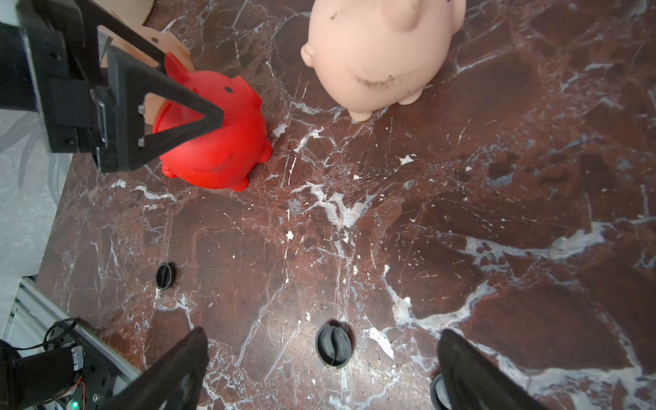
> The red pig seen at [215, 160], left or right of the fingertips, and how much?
Left 10.4 cm.
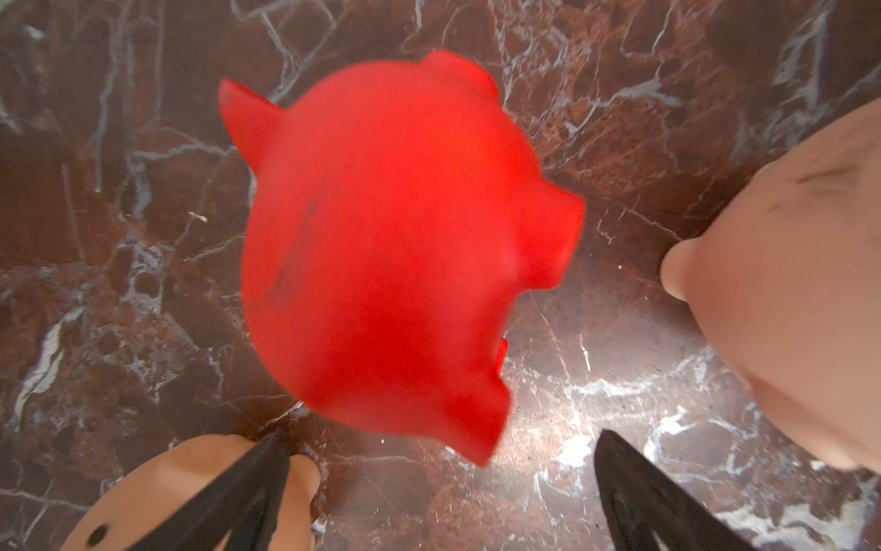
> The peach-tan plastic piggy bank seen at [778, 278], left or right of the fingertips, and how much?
Right 10.2 cm.
